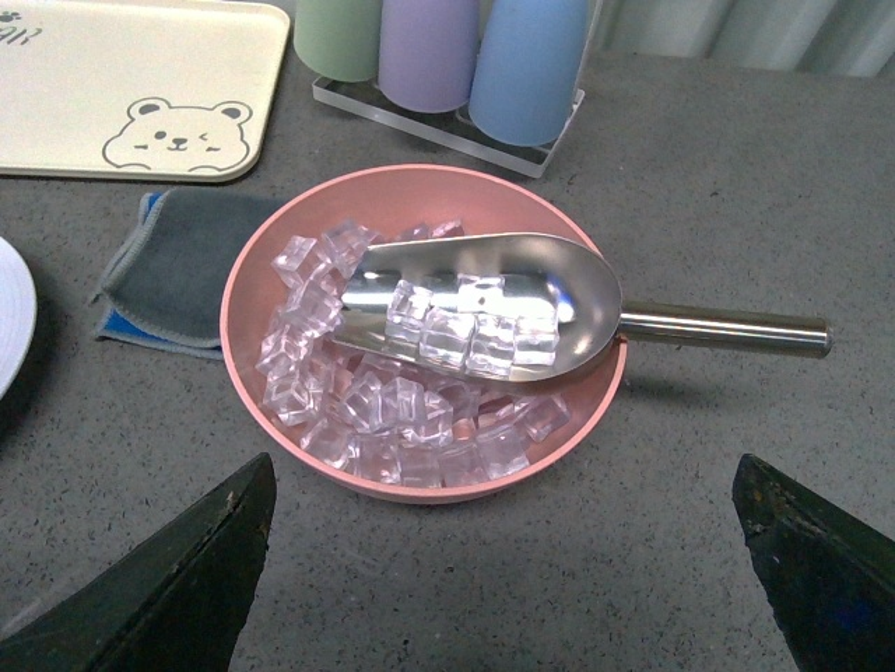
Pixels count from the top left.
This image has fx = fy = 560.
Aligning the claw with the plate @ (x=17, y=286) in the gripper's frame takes 26.8 cm to the left and 6.7 cm down.
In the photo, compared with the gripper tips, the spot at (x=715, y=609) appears lower.
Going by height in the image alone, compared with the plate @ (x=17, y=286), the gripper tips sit lower.
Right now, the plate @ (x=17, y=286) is 35.8 cm from the gripper tips.
